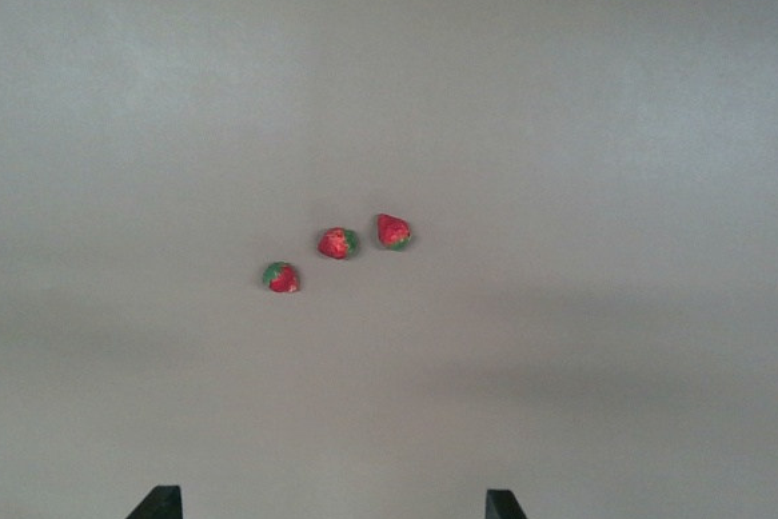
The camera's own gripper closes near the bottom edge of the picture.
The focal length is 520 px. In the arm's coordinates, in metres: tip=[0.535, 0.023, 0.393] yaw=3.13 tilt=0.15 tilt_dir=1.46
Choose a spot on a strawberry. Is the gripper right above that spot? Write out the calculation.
Strawberry: at (338, 243)
Going straight down, the gripper lands at: (364, 272)
Offset right in the picture ≈ -0.024 m
Offset up in the picture ≈ 0.034 m
Picture right, in the arm's axes = (cos(yaw), sin(yaw)) = (cos(3.13), sin(3.13)) = (-1.000, 0.012)
Picture up, in the arm's axes = (-sin(yaw), cos(yaw)) = (-0.012, -1.000)
Move = offset right × picture right + offset up × picture up = -0.024 × (-1.000, 0.012) + 0.034 × (-0.012, -1.000) = (0.024, -0.034) m
New position = tip + move = (0.535, 0.023) + (0.024, -0.034) = (0.559, -0.011) m
Distance to move = √(0.024² + (-0.034)²) = 0.042 m
Lined up (within 0.02 m)? 0.042 ≥ 0.02, so no
